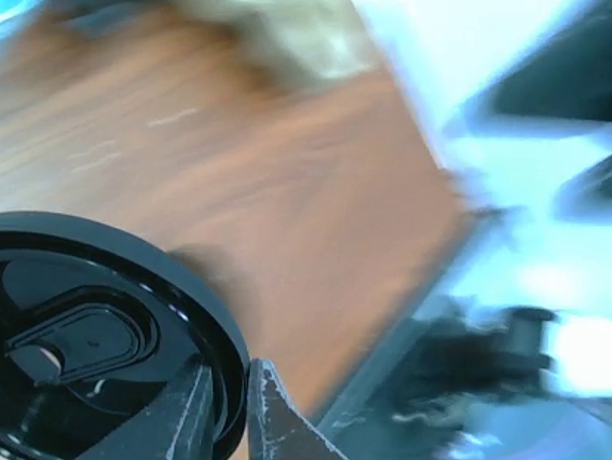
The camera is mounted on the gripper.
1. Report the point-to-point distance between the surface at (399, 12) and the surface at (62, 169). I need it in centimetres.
I get 53.2 centimeters.
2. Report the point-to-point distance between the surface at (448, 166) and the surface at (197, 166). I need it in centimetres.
I get 41.8 centimeters.
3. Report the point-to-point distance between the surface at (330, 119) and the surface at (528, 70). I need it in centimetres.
I get 42.3 centimeters.
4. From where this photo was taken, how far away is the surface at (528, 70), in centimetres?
Its depth is about 23.7 centimeters.
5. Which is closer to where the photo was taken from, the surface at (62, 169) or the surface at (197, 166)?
the surface at (62, 169)
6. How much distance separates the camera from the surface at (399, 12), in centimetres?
Maybe 78.5 centimeters.
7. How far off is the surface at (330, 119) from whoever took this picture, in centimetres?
Looks like 65.2 centimeters.
